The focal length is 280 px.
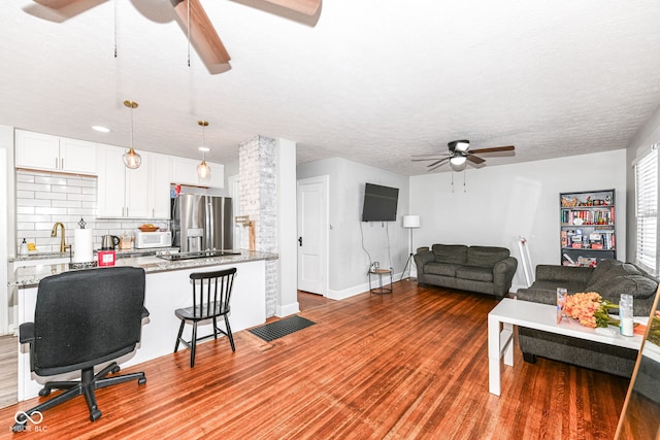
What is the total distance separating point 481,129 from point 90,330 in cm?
434

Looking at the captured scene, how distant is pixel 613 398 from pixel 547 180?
13.6 ft

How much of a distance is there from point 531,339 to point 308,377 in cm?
215

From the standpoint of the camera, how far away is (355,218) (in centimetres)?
543

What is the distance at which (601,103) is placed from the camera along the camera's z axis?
2791 mm

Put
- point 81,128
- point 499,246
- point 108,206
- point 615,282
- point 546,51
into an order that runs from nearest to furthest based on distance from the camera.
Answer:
point 546,51 < point 615,282 < point 81,128 < point 108,206 < point 499,246

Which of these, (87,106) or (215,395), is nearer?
(215,395)

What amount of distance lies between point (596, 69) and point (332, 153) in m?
3.27

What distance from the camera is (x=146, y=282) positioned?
2.80 metres

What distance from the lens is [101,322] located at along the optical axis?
1.96m

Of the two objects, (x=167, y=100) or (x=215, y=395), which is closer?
(x=215, y=395)

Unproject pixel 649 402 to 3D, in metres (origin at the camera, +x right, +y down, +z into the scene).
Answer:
(1.51, 0.86, 1.34)

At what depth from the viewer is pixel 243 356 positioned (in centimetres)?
289

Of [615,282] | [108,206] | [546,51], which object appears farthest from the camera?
[108,206]

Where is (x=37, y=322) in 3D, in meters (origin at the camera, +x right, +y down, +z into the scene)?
(-1.81, 0.63, 1.75)

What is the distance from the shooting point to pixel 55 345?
1.82m

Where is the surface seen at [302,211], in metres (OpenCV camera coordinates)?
(-0.54, -0.16, 5.55)

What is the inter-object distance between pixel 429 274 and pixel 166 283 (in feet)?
15.5

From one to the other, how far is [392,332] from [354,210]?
247 cm

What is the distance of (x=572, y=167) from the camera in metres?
5.02

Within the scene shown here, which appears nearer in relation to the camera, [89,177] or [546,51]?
[546,51]

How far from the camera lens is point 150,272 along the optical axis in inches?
105

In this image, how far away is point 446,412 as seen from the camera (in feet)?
6.72
